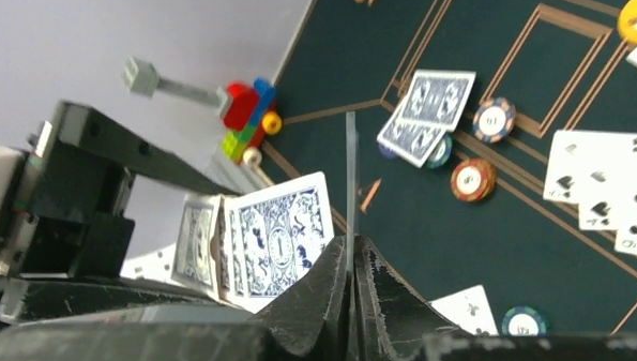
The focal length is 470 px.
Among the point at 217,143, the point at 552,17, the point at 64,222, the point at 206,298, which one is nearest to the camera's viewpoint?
the point at 64,222

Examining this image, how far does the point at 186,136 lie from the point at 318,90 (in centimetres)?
25.6

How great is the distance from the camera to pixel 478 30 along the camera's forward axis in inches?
19.15

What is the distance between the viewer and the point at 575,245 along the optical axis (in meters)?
0.384

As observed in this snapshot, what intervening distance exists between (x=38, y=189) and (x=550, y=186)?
0.388m

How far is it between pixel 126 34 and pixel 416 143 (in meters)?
0.426

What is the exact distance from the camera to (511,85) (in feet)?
1.475

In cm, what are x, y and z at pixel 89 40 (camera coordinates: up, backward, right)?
(18.4, -63.2, -29.9)

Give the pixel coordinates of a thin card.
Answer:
(352,173)

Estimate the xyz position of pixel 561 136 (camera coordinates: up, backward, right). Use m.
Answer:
(0.040, -0.406, 0.221)

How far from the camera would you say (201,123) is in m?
0.785

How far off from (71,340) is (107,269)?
284 mm

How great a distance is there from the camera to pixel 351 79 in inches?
24.16

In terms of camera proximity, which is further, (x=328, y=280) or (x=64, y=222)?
(x=64, y=222)

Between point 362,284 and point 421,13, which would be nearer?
point 362,284

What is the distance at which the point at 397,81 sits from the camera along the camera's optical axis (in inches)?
21.91

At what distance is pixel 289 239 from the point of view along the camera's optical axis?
234mm

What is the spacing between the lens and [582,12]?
1.338 feet
